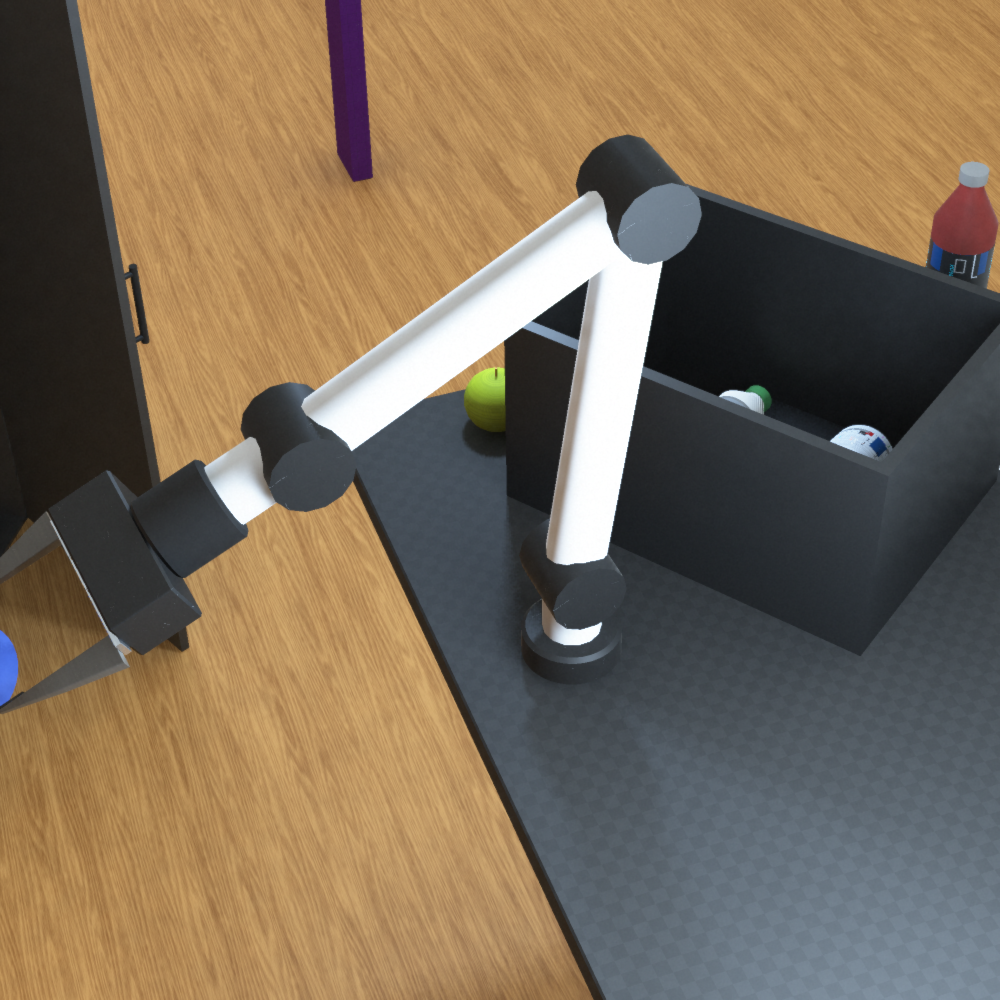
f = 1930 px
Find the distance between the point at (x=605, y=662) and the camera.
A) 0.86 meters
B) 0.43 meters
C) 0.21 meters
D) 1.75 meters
D
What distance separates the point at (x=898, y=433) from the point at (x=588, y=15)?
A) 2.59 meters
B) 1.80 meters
A
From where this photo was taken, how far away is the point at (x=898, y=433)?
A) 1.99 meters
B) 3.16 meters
A
